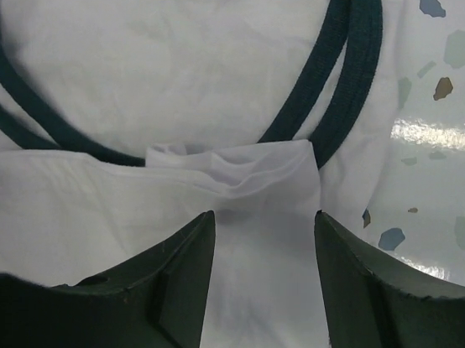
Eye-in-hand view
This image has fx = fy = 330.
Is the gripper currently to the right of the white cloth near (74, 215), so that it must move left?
Yep
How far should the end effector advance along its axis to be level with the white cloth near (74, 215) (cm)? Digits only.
3.7
